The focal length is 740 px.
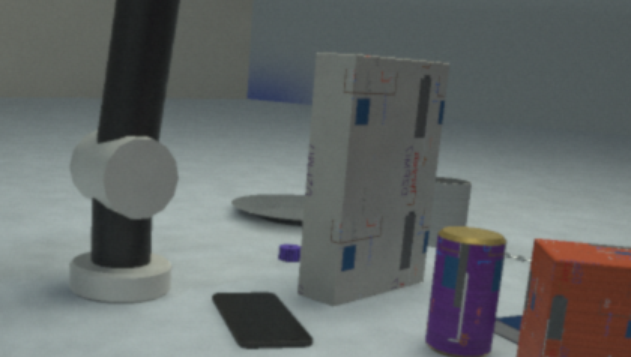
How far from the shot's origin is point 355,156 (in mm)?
847

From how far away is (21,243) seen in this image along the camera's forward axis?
1025mm

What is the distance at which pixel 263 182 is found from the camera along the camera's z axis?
5.836ft

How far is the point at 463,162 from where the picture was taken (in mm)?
2550

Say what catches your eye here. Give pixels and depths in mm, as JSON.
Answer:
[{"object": "box", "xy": [370, 174], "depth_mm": 873}]

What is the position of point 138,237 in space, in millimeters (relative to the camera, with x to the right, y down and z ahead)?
(-201, 67, 824)

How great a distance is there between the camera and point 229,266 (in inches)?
39.34

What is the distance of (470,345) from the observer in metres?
0.72

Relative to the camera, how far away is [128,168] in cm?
78.7

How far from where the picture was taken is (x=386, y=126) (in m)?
0.88
